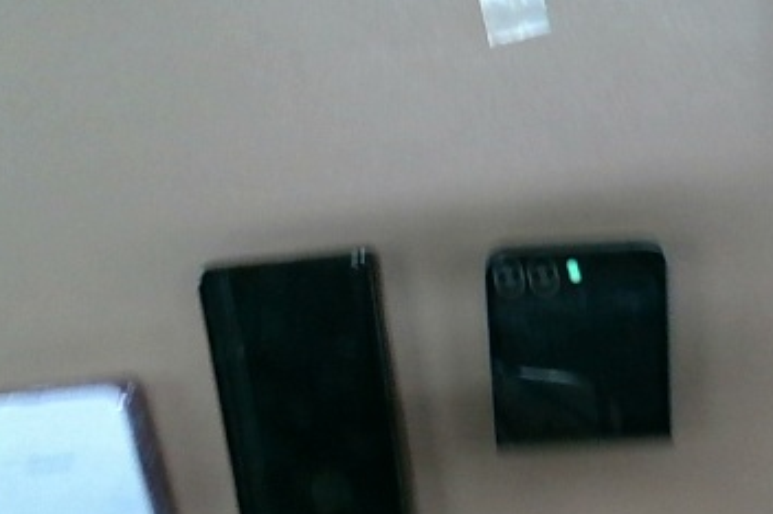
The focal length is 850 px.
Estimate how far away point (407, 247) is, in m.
0.344
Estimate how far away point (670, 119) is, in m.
0.327
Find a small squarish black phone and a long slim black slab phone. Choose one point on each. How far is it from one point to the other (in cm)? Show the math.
Small squarish black phone: pixel (578, 313), depth ≈ 32.7 cm
Long slim black slab phone: pixel (299, 345), depth ≈ 34.0 cm
Gap in the image plane ≈ 11.1 cm
Depth gap = 34.0 - 32.7 = 1.3 cm
Total distance = √(gap in the image plane² + depth gap²) = √(11.1² + 1.3²) = 11.2 cm
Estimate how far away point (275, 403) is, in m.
0.348
